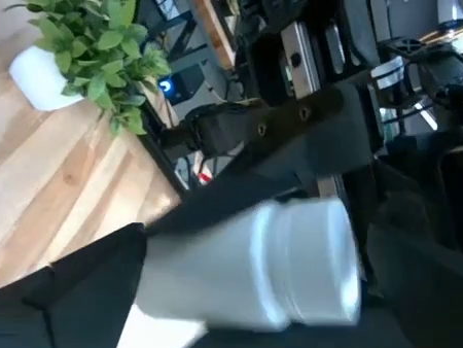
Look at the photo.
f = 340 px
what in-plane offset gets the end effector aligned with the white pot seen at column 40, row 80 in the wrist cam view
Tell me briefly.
21.2 centimetres left and 3.4 centimetres up should do it.
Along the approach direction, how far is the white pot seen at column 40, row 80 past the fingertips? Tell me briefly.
Roughly 26.6 centimetres ahead of the tips.
